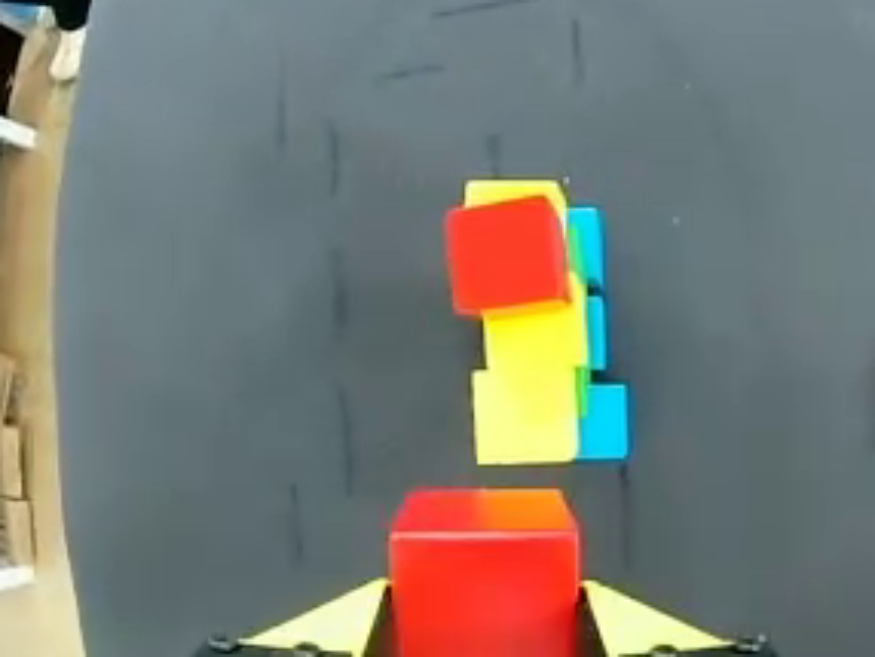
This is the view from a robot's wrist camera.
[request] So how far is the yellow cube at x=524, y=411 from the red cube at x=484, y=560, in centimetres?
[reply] 9.8
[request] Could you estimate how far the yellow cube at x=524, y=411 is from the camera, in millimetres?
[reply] 201
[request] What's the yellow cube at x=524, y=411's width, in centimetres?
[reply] 3.1
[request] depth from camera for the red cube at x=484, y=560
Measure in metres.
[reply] 0.105
